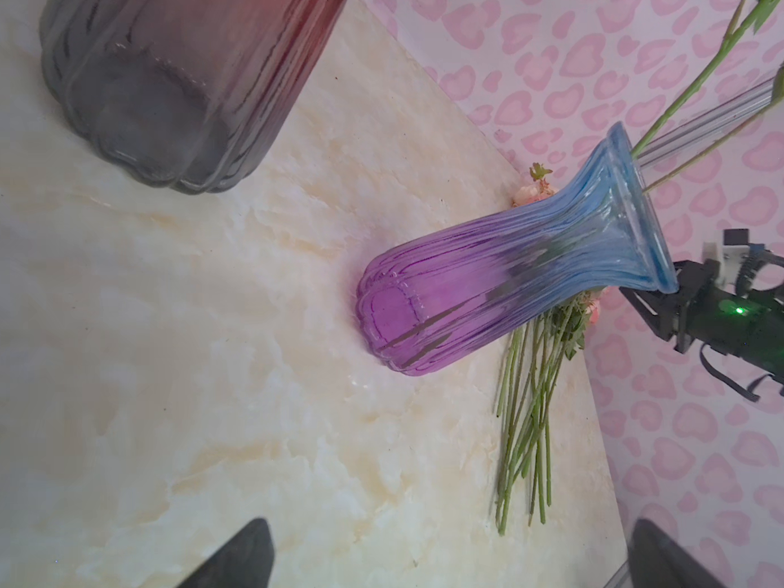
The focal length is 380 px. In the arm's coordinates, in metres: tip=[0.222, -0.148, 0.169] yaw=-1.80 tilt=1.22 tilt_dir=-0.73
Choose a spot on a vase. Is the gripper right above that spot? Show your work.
Vase: pixel (459, 286)
Spot straight below the gripper: (172, 548)
Offset right in the picture ≈ 0.098 m
Offset up in the picture ≈ 0.151 m
Picture right, in the arm's axes = (cos(yaw), sin(yaw)) = (cos(-1.80), sin(-1.80)) = (-0.227, -0.974)
Picture up, in the arm's axes = (-sin(yaw), cos(yaw)) = (0.974, -0.227)
Move = offset right × picture right + offset up × picture up = 0.098 × (-0.227, -0.974) + 0.151 × (0.974, -0.227) = (0.125, -0.130) m
New position = tip + move = (0.222, -0.148) + (0.125, -0.130) = (0.347, -0.278) m
Length of the move = √(0.125² + (-0.130)²) = 0.180 m
Lined up (within 0.02 m)? 0.180 ≥ 0.02, so no
